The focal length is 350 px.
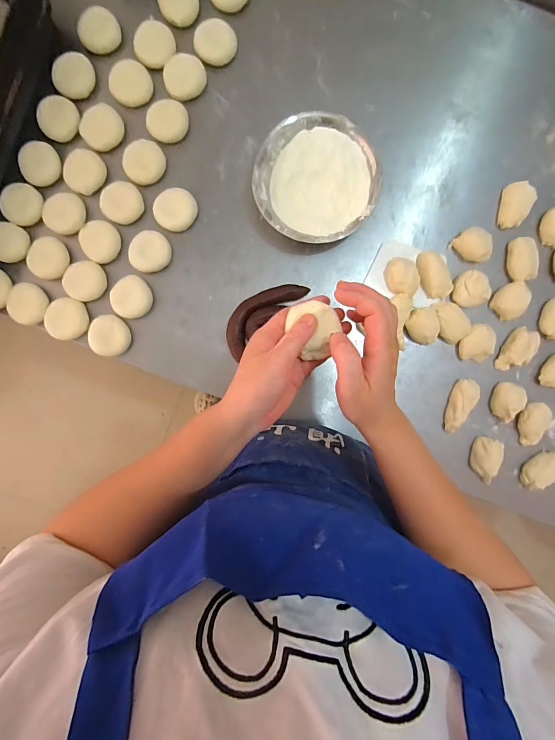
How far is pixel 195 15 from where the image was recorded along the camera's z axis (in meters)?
0.567

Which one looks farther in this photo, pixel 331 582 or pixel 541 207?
pixel 541 207

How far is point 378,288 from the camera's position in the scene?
582 mm

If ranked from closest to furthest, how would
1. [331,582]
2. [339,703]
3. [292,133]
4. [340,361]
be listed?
[339,703]
[331,582]
[340,361]
[292,133]

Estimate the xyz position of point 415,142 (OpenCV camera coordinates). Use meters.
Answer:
(0.230, -0.379, 0.588)

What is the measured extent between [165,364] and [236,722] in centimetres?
49.3

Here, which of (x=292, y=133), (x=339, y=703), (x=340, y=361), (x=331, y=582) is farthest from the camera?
(x=292, y=133)

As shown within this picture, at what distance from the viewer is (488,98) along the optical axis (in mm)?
591

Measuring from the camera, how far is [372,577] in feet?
0.658

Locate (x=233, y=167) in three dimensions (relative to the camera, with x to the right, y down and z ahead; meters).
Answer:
(-0.073, -0.337, 0.588)

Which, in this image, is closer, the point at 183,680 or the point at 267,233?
the point at 183,680

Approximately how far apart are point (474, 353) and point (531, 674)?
0.460 metres

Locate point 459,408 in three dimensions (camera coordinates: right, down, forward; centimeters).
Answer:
(29.4, 6.2, 56.9)

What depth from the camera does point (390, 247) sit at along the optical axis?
582 mm

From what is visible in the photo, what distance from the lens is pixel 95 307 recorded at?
0.592 metres

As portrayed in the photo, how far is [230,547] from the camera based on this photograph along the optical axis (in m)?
0.199

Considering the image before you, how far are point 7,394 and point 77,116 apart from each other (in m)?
1.292

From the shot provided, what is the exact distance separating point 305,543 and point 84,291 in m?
0.543

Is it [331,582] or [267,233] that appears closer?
[331,582]

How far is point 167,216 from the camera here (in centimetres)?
56.9

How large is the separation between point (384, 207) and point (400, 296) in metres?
0.154

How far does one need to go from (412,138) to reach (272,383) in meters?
0.532

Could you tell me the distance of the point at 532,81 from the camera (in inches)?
23.14
